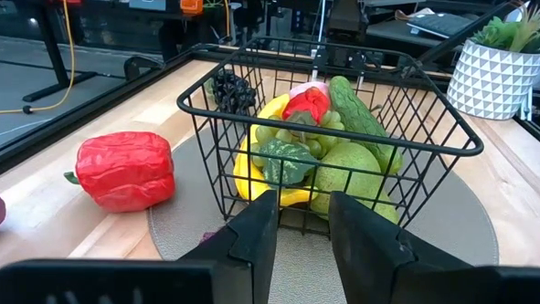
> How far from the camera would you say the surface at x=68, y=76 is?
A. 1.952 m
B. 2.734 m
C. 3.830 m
B
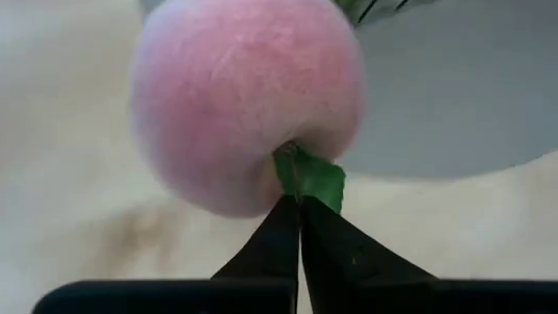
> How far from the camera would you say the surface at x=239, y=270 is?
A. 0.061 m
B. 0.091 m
A
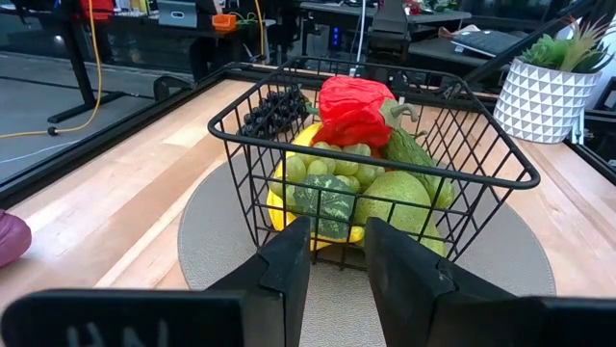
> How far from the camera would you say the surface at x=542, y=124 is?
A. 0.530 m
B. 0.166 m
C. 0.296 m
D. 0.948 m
A
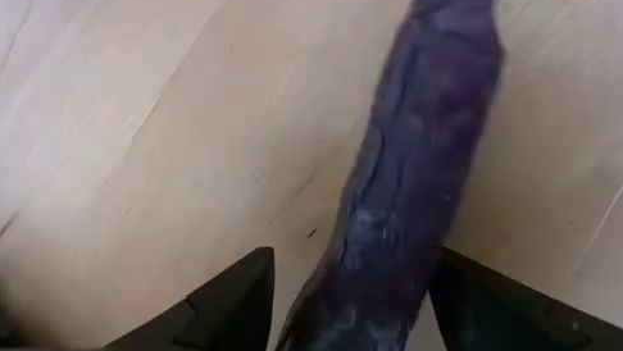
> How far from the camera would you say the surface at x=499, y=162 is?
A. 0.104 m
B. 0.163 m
A
